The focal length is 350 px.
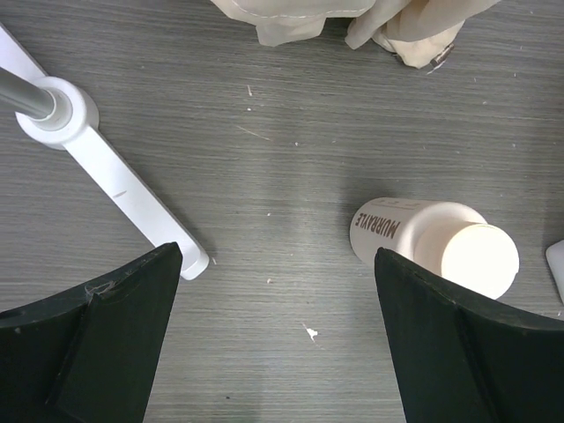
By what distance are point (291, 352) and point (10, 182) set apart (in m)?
0.311

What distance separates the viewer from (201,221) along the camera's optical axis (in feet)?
1.085

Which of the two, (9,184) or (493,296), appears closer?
(493,296)

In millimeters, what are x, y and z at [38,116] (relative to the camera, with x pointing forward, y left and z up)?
(264, 188, 74)

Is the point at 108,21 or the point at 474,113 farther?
the point at 474,113

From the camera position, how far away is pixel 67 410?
0.245ft

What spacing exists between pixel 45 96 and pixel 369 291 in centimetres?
32.9

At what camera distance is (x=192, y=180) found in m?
0.328

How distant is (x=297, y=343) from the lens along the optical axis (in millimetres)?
346

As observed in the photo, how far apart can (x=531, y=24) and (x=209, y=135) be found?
0.340 metres

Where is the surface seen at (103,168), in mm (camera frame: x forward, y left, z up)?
(300, 156, 39)

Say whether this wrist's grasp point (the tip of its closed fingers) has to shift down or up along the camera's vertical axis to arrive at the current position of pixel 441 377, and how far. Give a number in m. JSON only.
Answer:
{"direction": "down", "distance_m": 0.026}

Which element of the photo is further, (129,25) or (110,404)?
(129,25)

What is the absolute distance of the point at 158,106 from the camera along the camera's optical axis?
321mm

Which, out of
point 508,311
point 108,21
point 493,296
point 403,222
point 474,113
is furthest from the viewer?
point 474,113

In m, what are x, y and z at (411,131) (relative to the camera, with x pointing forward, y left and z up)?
(0.341, -0.129, 0.081)

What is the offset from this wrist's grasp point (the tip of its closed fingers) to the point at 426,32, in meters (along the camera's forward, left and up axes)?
(0.063, -0.092, 0.130)

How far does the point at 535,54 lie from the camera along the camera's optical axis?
34.5 centimetres

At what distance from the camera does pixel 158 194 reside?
32.6 centimetres

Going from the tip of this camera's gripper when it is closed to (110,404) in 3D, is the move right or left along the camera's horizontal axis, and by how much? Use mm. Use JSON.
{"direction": "left", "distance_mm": 43}

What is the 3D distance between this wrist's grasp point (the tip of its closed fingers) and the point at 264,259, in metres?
0.191

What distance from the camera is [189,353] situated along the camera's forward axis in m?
0.338

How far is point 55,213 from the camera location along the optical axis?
0.320 meters

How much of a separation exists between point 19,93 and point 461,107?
1.231ft

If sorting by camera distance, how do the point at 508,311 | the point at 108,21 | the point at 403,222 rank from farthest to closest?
the point at 108,21
the point at 403,222
the point at 508,311

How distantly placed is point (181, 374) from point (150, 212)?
0.164 metres
